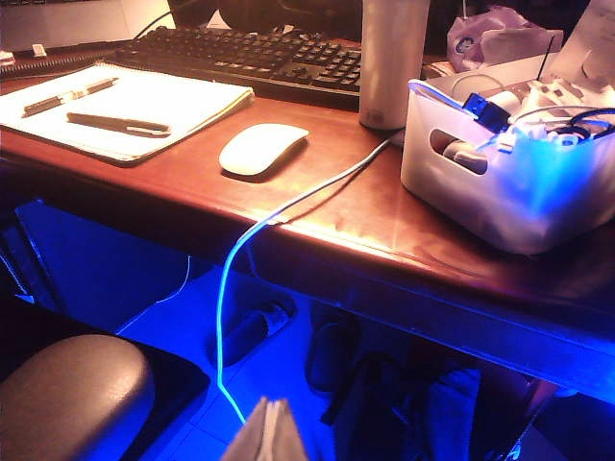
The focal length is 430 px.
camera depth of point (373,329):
48.1 inches
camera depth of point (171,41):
28.6 inches
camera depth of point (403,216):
14.2 inches
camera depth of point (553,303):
11.1 inches
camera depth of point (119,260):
44.8 inches
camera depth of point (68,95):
22.5 inches
